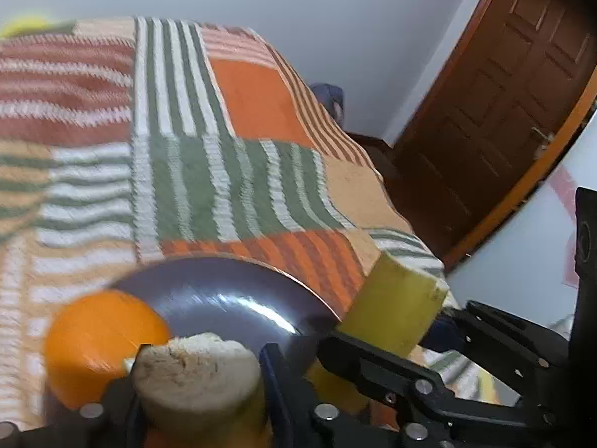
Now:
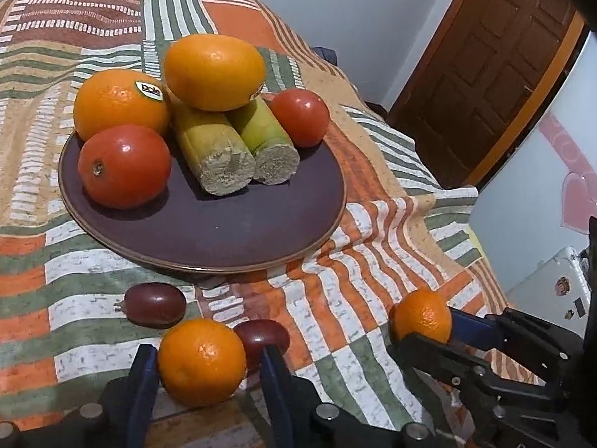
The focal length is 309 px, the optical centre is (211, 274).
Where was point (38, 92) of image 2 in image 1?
[1, 237]
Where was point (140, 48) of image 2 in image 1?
[129, 152]
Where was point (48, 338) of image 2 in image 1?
out of view
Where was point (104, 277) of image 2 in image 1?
out of view
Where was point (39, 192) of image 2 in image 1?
out of view
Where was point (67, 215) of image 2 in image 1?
out of view
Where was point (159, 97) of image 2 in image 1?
hidden
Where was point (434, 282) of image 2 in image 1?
out of view
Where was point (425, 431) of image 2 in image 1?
on the gripper
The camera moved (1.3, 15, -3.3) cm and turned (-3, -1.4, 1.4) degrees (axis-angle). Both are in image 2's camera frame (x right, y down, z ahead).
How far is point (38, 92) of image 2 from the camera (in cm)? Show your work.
Match in image 1: (1, 237)
Lens distortion: too large to triangulate
Estimated depth ≈ 24.1 cm
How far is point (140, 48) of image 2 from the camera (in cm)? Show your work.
Match in image 1: (129, 152)
Lens distortion: too large to triangulate
Estimated depth ≈ 29.8 cm
